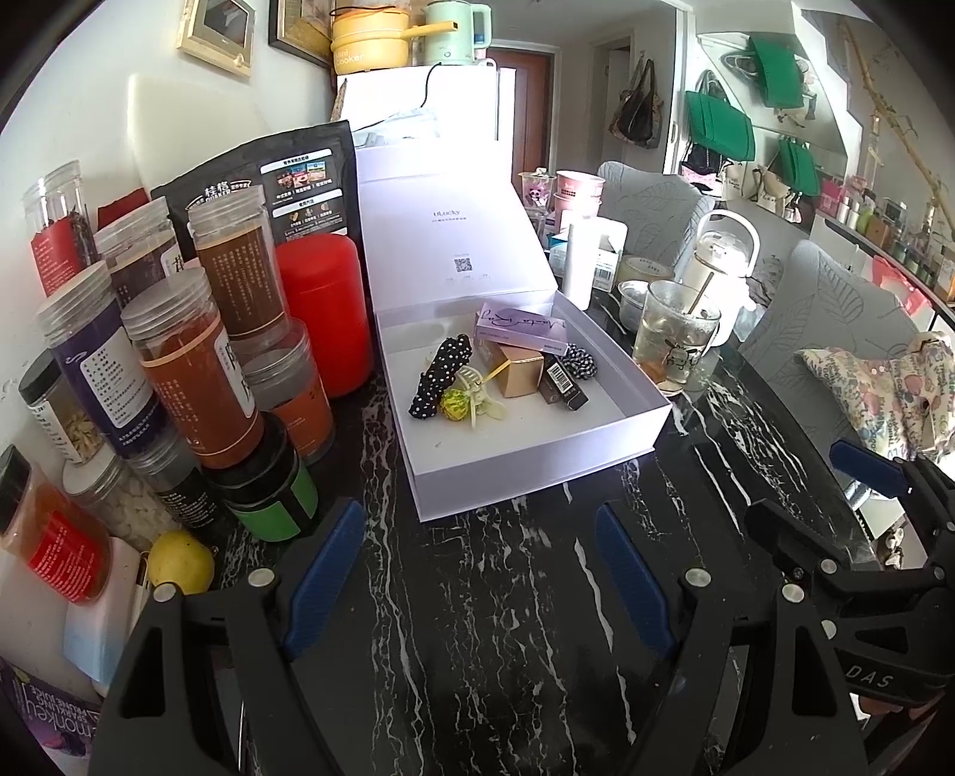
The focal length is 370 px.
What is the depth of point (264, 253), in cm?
20.4
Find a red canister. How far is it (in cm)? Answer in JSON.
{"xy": [320, 268], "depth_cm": 27.5}
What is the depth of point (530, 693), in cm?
17.3
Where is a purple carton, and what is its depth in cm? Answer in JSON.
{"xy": [499, 324], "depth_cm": 34.3}
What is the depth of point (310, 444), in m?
0.287
